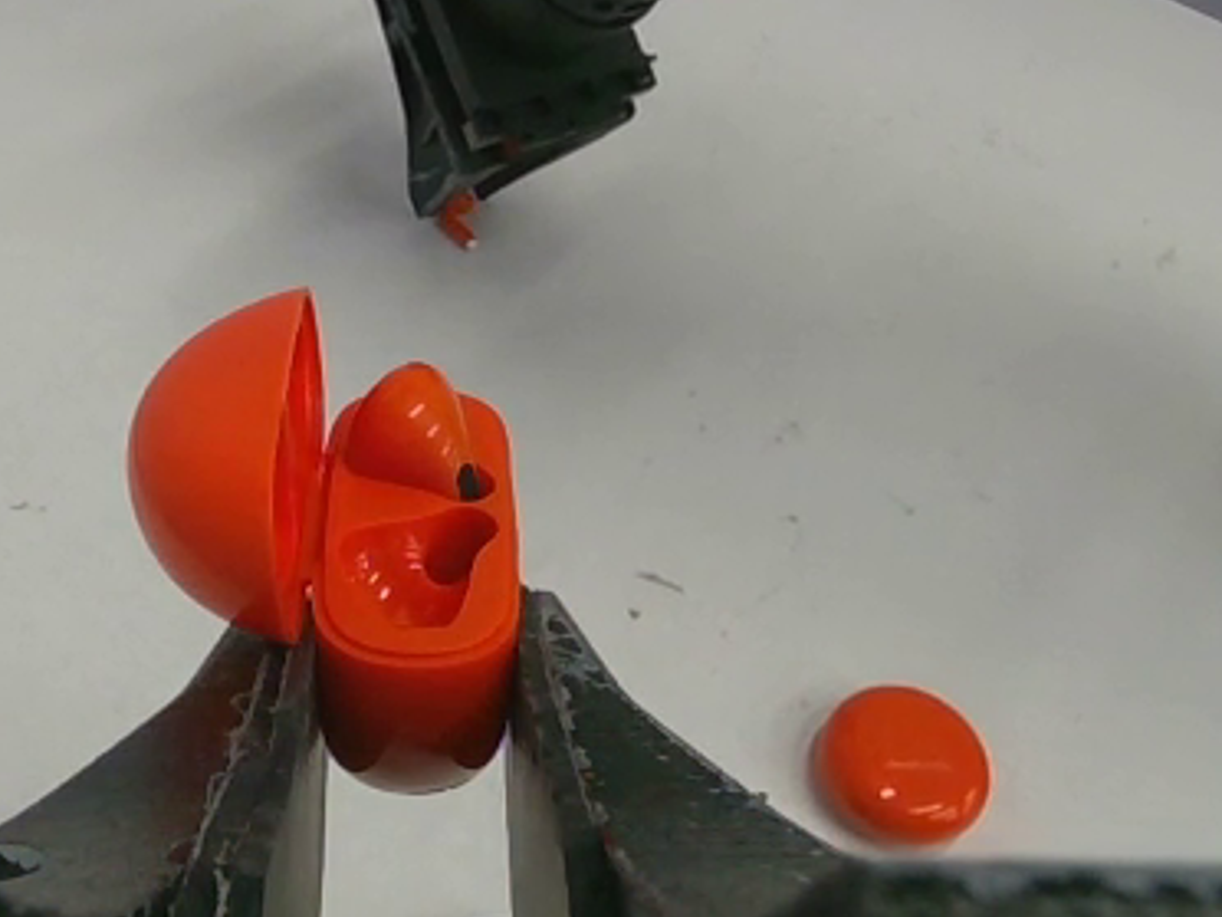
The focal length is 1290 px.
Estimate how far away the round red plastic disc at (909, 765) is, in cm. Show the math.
Actual size ≈ 4.8 cm
Endpoints: (819, 765), (987, 765)
Size in pixels = 987 − 819 = 168 px
Distance = focal length × actual size / size in pixels = 1290 × 4.8 / 168 = 36.9 cm
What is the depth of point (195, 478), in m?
0.120
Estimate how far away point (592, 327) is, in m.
0.501
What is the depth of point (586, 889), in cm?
6.8
